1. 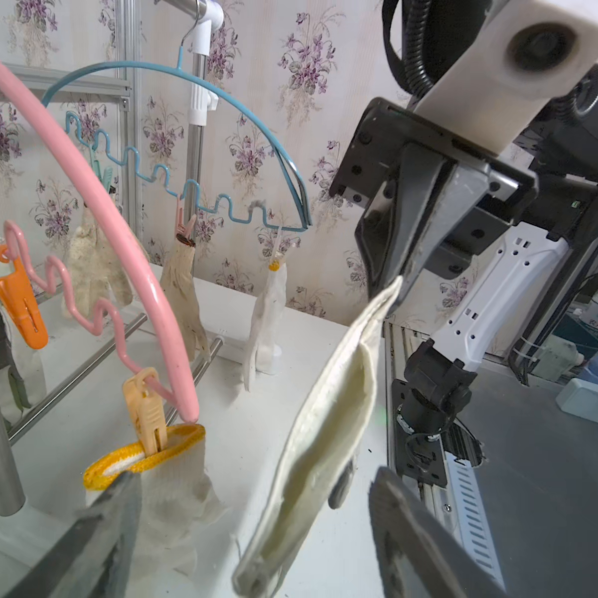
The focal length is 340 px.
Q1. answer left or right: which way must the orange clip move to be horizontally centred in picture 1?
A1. Right.

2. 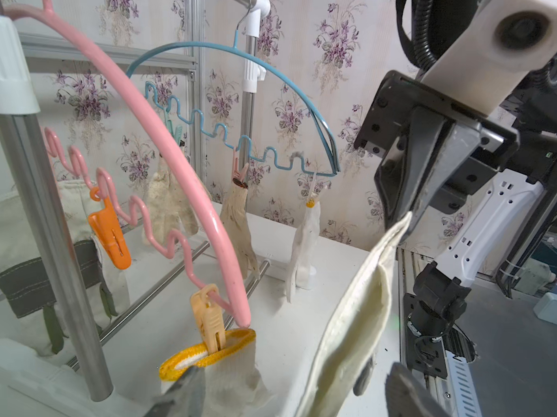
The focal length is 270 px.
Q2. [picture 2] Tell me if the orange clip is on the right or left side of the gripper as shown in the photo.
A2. Left.

